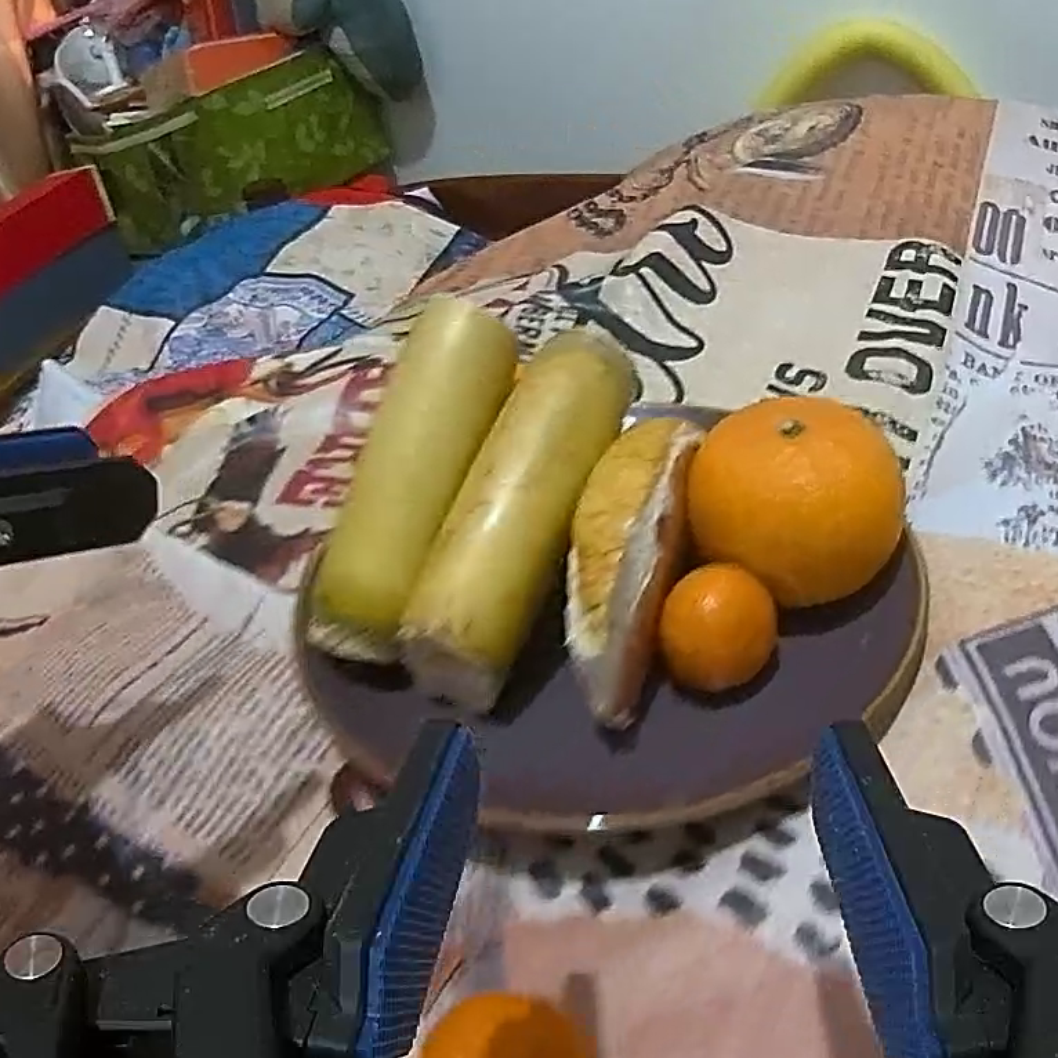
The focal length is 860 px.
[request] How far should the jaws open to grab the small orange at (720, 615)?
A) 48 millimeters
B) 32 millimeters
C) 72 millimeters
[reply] B) 32 millimeters
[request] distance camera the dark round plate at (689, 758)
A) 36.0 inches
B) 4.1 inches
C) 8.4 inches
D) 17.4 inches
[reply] C) 8.4 inches
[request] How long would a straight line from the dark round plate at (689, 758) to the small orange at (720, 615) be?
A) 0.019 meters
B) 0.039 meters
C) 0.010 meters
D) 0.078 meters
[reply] B) 0.039 meters
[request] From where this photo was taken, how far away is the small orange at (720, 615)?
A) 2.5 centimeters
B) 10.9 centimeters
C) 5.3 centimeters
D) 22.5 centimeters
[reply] D) 22.5 centimeters
